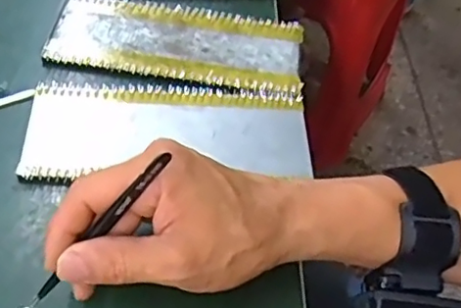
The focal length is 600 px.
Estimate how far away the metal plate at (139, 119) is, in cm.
43.0
